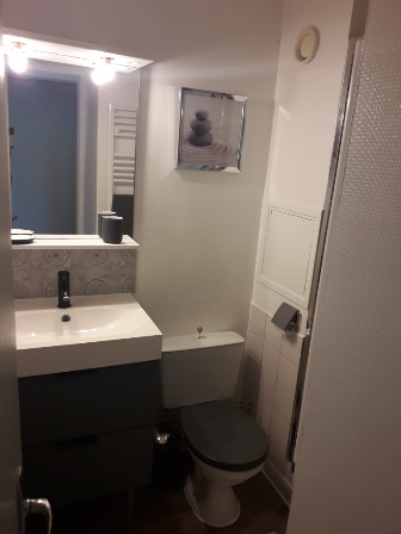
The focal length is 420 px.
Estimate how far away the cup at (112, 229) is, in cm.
179.2
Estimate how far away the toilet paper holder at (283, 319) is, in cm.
195.2
